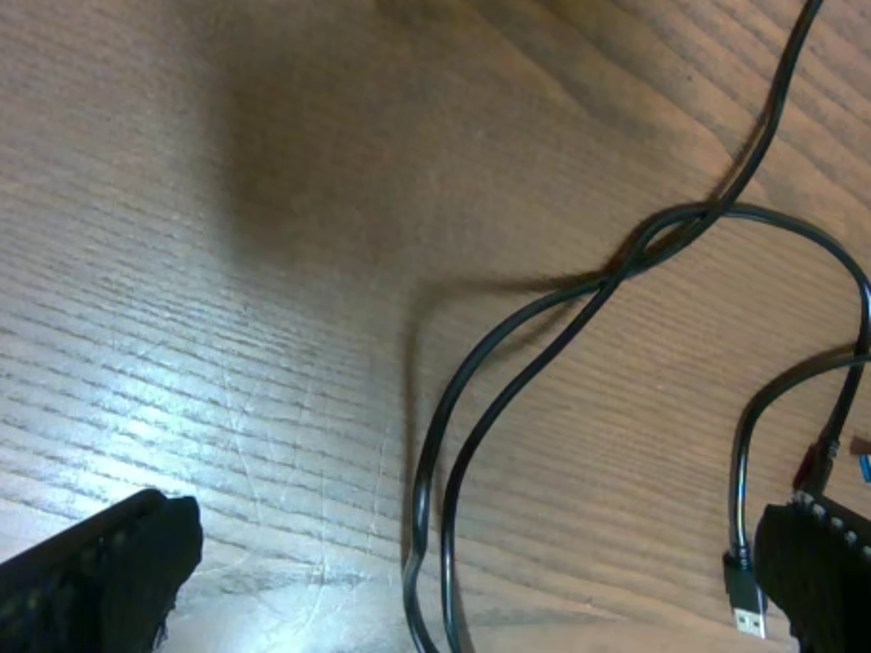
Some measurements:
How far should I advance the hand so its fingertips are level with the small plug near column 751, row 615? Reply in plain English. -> 111 mm or so.
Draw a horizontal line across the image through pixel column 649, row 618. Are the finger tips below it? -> No.
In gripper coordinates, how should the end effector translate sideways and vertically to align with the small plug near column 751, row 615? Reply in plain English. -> Go 118 mm right and 165 mm down.
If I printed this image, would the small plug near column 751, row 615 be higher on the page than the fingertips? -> No.
